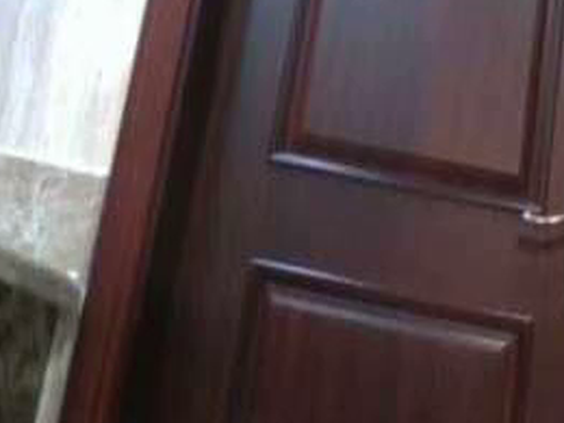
<question>Does point (x=495, y=300) sit beyond the 200 cm mark from the camera? Return a boolean.</question>
<answer>False</answer>
<question>Tell me how far into the scene point (x=309, y=68) sits, measured from the camera. Give it in centimeters. Number only.</question>
<answer>119</answer>
<question>Point (x=521, y=363) closer than 60 cm to the lens? Return a boolean.</question>
<answer>False</answer>
<question>Find the depth of point (x=467, y=311). Give it in centimeters. Number only.</question>
<answer>106</answer>
<question>How far away does point (x=259, y=343) sit from the point where this was shot? Give it in centimeters. Number only.</question>
<answer>111</answer>
